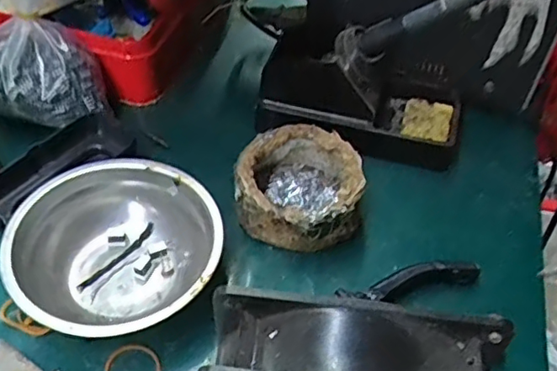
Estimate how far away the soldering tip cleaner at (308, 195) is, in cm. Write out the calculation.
Edges: (233, 182), (366, 182)
Real size ≈ 9.2 cm
Apparent size = 366 − 233 = 133 px
Focal length ≈ 570 px
Distance = focal length × real size / apparent size = 570 × 9.2 / 133 = 39.4 cm
